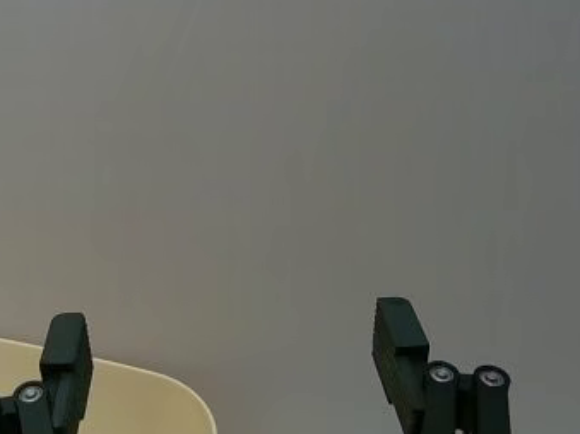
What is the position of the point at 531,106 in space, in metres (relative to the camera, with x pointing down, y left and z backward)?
(-0.041, -0.089, -0.260)

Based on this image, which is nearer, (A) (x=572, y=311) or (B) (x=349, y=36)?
(B) (x=349, y=36)

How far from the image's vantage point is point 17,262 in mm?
351

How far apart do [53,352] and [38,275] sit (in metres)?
0.213

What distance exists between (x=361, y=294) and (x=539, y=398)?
0.297ft

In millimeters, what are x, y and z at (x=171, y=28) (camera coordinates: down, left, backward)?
(-79, 49, -275)

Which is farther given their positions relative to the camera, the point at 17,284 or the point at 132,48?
the point at 17,284

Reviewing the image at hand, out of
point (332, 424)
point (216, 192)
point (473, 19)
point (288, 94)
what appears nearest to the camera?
point (473, 19)

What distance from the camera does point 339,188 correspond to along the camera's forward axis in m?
0.291

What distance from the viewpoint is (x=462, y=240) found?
290mm

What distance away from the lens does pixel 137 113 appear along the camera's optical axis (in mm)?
295

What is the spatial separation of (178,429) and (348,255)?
0.138m

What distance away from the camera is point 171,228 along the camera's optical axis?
1.048 ft

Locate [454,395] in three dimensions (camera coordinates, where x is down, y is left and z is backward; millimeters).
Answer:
(39, -35, -152)

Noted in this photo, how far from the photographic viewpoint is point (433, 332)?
12.35 inches

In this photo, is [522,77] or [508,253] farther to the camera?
[508,253]

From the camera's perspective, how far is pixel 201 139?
0.295 m

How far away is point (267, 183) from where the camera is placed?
0.298 meters

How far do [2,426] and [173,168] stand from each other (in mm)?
178

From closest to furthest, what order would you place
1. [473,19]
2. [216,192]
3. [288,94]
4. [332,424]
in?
[473,19], [288,94], [216,192], [332,424]

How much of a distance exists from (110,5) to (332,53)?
0.096 m

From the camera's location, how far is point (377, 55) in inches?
10.36

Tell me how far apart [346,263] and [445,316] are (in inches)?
1.93
